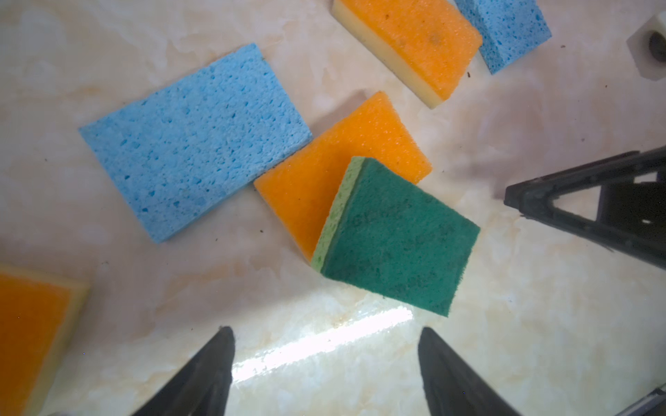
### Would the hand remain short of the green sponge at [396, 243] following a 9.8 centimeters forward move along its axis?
No.

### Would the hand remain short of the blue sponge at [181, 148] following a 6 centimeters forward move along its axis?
Yes.

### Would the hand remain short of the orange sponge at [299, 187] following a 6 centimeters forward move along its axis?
Yes.

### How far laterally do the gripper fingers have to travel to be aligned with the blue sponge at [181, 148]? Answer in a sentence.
The left-right offset of the blue sponge at [181, 148] with respect to the end effector is 3.4 inches to the left.

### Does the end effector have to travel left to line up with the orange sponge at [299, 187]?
Yes.

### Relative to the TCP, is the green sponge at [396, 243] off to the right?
Yes.

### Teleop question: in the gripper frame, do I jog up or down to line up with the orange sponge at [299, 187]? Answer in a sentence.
In the end effector's frame, pointing straight at the orange sponge at [299, 187] requires the gripper to move up.

